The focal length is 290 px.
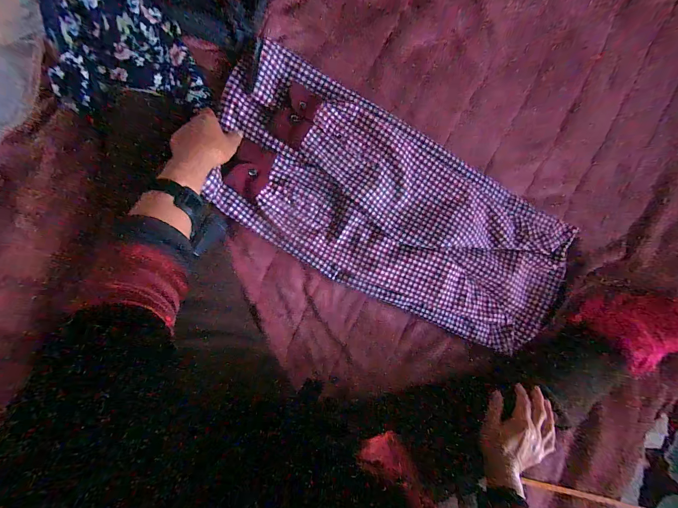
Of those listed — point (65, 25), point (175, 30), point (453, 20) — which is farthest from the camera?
point (453, 20)

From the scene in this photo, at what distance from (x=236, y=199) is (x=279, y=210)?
7.3 centimetres

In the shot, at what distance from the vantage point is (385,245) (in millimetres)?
531

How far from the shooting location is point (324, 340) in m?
0.57

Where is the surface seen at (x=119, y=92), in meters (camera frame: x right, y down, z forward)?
(-0.326, -0.240, 0.430)

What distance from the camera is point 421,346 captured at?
1.892 ft

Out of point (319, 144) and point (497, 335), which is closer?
point (319, 144)

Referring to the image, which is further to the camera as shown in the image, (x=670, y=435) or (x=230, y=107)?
(x=670, y=435)

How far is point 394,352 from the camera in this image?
57.7 cm

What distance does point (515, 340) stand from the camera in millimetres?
580

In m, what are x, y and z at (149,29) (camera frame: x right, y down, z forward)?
(-0.275, -0.326, 0.420)

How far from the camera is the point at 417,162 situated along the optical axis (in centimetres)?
53.1

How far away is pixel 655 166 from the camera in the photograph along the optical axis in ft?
1.89

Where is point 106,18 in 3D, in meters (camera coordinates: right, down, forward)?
(-0.314, -0.318, 0.392)

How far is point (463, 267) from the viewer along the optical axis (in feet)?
1.82

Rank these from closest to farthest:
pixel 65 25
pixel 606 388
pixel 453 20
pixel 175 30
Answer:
pixel 65 25 → pixel 175 30 → pixel 453 20 → pixel 606 388

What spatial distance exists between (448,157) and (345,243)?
0.25 metres

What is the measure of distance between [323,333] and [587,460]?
2.117ft

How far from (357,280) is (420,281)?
0.393 feet

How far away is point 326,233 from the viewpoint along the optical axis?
0.53m

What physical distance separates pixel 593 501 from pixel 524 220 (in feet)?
2.10

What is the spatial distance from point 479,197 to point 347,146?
271mm

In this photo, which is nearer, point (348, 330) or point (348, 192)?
point (348, 192)
